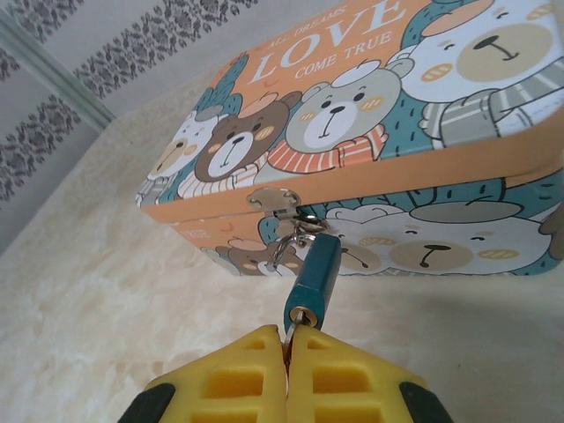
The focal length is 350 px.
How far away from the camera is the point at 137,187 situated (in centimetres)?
39.4

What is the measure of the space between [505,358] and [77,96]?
33.11 inches

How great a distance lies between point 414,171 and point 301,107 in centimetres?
5.8

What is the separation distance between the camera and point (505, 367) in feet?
0.366

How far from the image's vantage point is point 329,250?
11.0 centimetres

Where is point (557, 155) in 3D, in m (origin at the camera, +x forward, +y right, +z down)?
(0.080, 0.064, -0.014)

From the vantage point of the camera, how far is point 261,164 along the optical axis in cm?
12.5

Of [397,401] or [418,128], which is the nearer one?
[397,401]

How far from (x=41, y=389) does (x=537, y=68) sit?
0.331 metres

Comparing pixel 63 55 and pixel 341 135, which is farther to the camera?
pixel 63 55

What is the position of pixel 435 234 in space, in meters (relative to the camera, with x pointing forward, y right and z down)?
(0.118, 0.052, 0.007)

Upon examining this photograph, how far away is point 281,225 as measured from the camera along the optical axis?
139mm

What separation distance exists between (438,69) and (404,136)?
2.8cm

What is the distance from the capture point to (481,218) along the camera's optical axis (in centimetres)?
10.4

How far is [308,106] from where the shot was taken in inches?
5.20

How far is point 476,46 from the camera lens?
0.322 ft

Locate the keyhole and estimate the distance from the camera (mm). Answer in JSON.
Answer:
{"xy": [304, 314], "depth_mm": 97}

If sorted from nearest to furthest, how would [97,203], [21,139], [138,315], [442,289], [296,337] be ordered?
[296,337] → [442,289] → [138,315] → [97,203] → [21,139]
